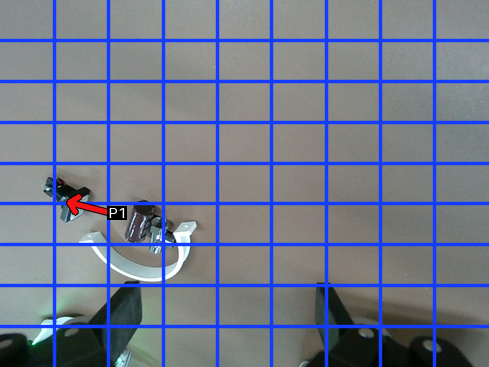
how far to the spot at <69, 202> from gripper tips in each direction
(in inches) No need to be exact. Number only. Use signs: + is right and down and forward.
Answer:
[-9, -1, 10]
